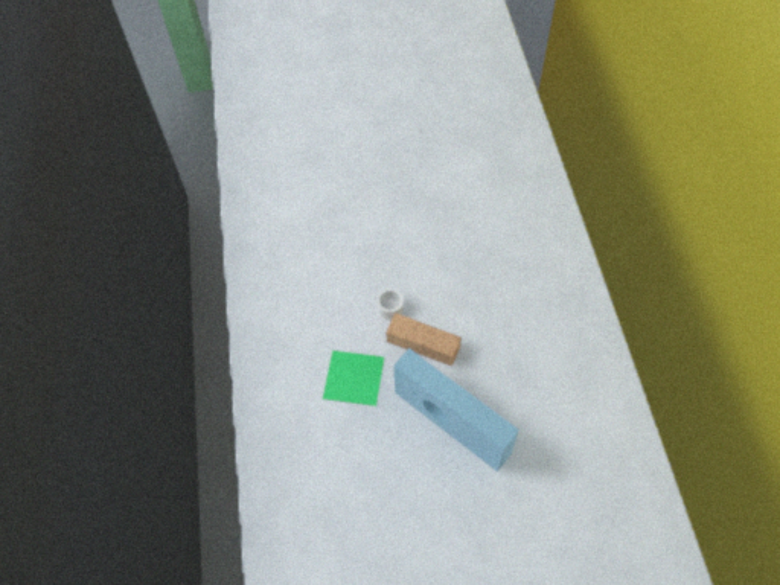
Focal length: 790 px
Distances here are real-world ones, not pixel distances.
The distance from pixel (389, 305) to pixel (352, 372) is 108 mm.
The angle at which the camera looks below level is 59°.
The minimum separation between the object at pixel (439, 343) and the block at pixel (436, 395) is 34 mm.
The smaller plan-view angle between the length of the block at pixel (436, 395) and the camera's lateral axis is 40°.
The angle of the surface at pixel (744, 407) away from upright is 0°.
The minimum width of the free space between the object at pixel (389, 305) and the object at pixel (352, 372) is 54 mm.
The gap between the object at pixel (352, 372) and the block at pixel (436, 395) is 20 mm.
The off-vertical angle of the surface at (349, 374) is 90°.
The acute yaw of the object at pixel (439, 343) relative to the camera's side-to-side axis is 23°.
